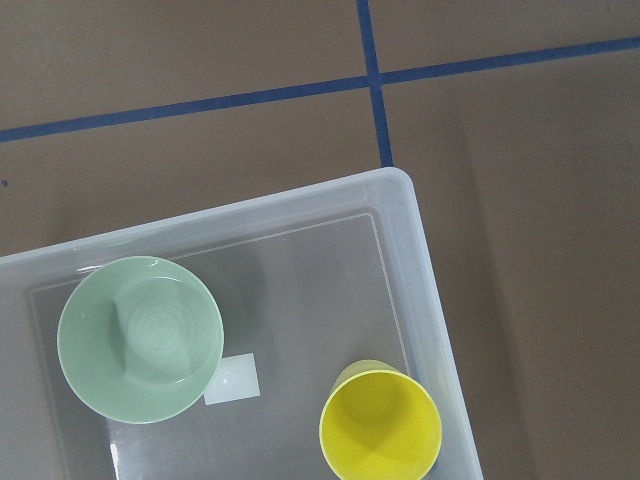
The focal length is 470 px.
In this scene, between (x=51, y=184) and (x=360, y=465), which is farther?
(x=51, y=184)

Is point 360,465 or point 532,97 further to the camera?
point 532,97

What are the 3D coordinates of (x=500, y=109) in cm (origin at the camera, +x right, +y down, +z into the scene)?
(14.9, -11.1, 38.6)

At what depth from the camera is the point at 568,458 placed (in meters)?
0.372

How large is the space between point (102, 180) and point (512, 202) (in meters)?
0.339

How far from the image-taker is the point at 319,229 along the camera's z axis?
381 mm

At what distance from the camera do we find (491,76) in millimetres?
387

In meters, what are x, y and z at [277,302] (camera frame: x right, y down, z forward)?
(-0.035, 0.049, 0.379)

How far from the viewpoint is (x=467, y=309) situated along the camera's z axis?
0.378m

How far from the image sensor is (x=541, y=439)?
373 mm

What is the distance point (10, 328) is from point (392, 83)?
1.221 ft

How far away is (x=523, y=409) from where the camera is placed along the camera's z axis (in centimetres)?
37.4

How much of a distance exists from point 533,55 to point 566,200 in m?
0.124

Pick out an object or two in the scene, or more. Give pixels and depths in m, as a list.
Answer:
- small white label (232, 380): 0.376 m
- mint-green bowl (140, 338): 0.375 m
- yellow cup (381, 432): 0.349 m
- frosted box (421, 260): 0.284 m

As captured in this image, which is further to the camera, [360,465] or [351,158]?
[351,158]

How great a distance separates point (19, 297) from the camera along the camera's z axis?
37.7cm

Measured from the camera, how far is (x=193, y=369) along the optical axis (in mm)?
374

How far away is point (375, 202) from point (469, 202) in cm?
7.9
